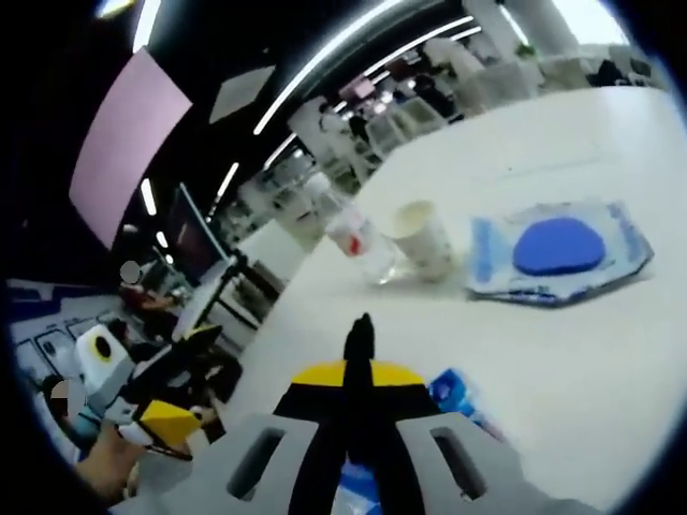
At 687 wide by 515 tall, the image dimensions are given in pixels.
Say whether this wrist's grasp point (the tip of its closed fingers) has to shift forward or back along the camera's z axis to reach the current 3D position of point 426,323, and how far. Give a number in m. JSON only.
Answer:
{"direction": "forward", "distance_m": 0.105}

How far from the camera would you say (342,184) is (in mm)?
3780

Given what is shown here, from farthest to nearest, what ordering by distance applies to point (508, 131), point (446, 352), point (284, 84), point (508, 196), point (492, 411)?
point (284, 84) → point (508, 131) → point (508, 196) → point (446, 352) → point (492, 411)

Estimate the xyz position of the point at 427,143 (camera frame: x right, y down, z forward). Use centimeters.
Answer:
(27.9, -44.7, 74.8)

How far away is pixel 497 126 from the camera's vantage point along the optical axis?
48.3 centimetres

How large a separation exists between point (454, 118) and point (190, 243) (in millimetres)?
2296

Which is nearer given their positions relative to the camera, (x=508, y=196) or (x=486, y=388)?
(x=486, y=388)

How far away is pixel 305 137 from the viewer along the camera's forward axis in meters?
4.750

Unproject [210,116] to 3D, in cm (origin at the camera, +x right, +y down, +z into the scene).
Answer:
(-191.4, -194.3, 213.8)

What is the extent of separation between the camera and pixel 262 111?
140.88 inches

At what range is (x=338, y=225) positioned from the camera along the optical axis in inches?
11.07

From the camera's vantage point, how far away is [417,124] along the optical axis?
2.098m

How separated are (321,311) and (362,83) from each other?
3.425 meters

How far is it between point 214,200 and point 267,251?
166.45 inches

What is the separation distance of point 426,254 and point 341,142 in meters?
3.113

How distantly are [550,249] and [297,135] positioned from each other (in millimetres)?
5662

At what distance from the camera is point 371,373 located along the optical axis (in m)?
0.090

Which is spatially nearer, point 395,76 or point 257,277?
point 257,277

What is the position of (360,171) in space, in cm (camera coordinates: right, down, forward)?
(8.9, -128.5, 306.9)

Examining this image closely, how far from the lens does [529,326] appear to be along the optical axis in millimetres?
150

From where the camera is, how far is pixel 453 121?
5.710 feet

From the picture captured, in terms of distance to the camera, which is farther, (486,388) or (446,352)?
(446,352)

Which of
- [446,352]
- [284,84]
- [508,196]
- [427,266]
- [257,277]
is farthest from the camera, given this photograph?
[284,84]

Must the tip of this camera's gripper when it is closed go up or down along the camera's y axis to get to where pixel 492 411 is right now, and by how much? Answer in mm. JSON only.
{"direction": "down", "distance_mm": 61}

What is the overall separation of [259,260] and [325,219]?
1667 mm

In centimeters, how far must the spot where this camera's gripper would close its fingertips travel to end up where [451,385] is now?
8.8

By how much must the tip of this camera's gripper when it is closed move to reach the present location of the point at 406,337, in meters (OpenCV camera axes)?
(0.046, 0.028, 0.108)
